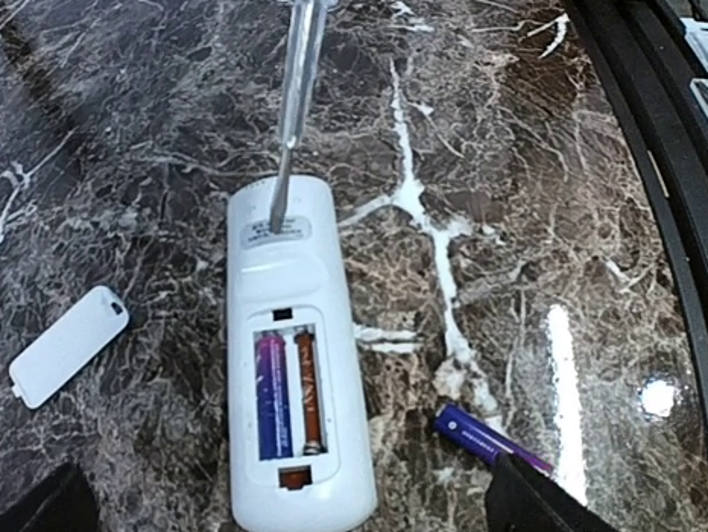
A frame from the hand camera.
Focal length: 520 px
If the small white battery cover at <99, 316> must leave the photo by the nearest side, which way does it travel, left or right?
Left
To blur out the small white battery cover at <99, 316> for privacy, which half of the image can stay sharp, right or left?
Right
